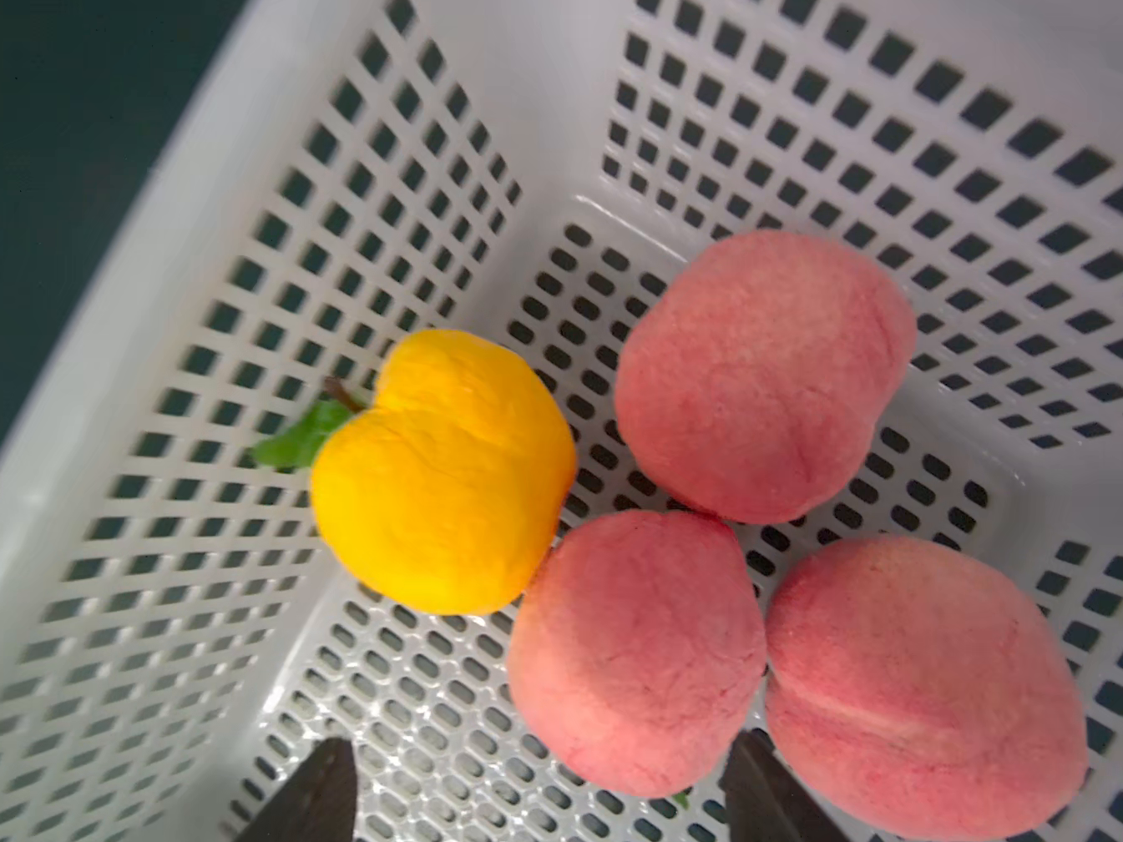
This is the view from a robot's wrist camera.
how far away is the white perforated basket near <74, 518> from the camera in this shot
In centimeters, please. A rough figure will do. Somewhere near 12 cm.
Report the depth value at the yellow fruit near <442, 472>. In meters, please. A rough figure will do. Maybe 0.14 m.
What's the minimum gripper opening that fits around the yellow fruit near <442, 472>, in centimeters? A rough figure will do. roughly 6 cm
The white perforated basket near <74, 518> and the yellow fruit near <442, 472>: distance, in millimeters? About 79 mm, straight-line.
